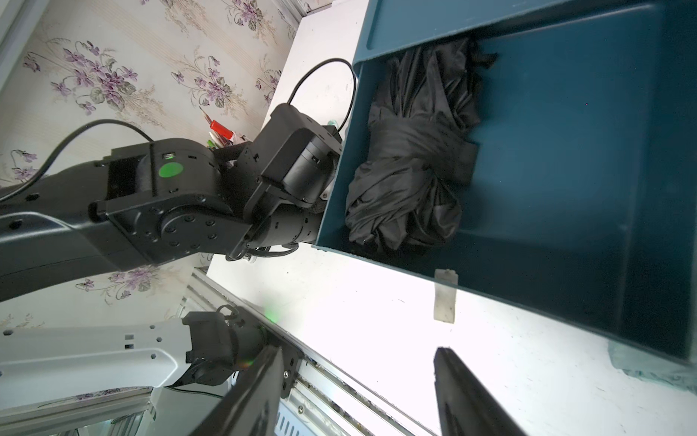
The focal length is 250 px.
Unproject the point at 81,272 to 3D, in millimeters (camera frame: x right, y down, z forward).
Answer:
(-180, 34, 172)

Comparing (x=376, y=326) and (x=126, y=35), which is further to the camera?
(x=126, y=35)

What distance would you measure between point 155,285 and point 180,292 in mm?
59

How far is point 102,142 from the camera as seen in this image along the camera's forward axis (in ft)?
1.59

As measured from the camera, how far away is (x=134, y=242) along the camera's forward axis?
6.74 inches

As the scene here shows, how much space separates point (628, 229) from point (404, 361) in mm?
262

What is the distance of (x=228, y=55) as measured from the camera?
639 mm

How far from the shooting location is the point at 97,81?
1.549 ft

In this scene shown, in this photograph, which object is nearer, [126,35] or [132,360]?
[132,360]

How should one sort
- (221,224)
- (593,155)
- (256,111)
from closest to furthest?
(593,155) → (221,224) → (256,111)

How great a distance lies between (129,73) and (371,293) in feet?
2.01

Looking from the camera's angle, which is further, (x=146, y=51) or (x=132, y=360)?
(x=146, y=51)

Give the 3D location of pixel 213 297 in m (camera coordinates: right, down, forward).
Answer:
(-0.298, 0.165, 0.563)

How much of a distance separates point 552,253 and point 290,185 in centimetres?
18.9

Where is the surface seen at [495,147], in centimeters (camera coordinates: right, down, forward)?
(10.6, -4.7, 18.0)

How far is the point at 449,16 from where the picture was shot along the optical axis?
0.496ft

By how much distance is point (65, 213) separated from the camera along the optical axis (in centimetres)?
14.4

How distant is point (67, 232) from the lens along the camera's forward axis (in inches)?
5.85

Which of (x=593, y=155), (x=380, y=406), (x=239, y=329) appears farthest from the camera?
(x=239, y=329)

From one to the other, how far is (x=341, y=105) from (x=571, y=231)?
1.471ft

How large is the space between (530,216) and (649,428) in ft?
0.72

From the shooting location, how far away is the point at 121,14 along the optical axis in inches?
19.03

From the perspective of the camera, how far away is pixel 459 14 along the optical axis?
0.483 feet
